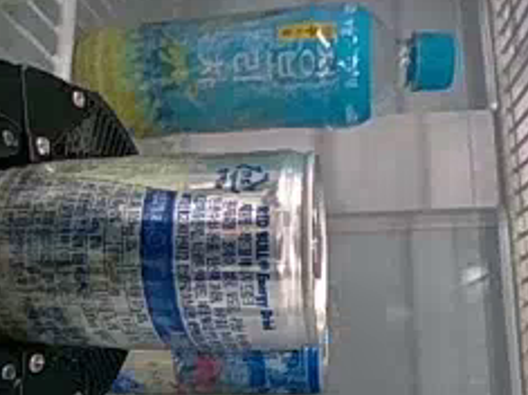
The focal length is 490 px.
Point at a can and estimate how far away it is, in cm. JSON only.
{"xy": [133, 252], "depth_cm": 11.2}
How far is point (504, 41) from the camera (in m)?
0.394
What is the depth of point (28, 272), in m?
0.118
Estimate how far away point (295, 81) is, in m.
0.249
